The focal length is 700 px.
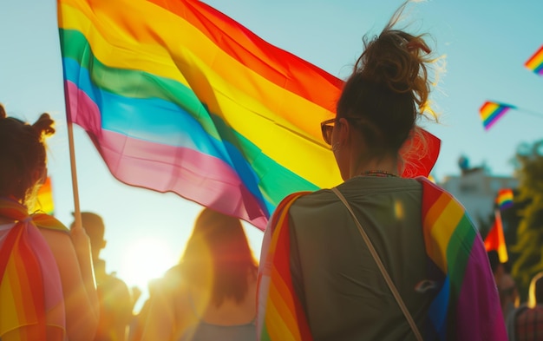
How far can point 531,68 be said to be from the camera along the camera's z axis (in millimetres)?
11320

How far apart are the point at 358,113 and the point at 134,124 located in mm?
2125

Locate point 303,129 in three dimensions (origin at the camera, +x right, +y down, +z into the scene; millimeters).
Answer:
(177, -227, 3928)

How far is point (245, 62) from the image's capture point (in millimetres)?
4094

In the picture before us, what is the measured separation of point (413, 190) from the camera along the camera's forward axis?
2.24 m

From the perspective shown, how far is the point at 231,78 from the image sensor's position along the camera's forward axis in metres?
4.09

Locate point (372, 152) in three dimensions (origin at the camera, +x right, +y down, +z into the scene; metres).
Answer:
(0.33, -0.06, 2.32)

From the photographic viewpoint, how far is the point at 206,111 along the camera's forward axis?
162 inches

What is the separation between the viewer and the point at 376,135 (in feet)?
7.58

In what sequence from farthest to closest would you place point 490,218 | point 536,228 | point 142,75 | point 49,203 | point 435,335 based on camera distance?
1. point 490,218
2. point 536,228
3. point 49,203
4. point 142,75
5. point 435,335

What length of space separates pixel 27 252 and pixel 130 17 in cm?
190

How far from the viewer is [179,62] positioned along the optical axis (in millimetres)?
4129

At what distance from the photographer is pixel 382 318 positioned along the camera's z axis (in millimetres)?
2053

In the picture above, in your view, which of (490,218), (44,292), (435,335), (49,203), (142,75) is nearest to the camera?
(435,335)

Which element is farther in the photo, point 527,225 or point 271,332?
point 527,225

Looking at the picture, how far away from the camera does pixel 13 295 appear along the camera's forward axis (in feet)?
8.77

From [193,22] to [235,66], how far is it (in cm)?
38

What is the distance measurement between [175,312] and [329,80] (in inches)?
67.6

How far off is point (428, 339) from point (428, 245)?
28cm

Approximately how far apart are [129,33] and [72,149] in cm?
98

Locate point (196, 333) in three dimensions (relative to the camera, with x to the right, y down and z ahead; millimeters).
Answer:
(-462, 1005, 4340)

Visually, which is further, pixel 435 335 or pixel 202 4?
pixel 202 4

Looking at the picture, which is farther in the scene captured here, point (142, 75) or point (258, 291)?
point (142, 75)
